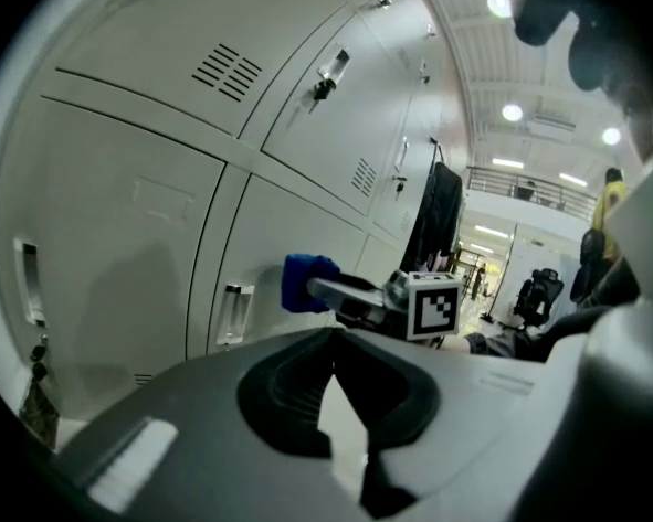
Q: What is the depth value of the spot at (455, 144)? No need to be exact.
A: 263 centimeters.
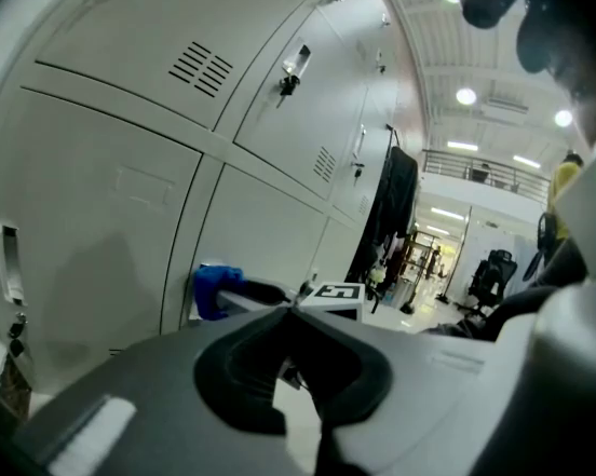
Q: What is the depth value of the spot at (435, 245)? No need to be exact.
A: 186 centimeters.
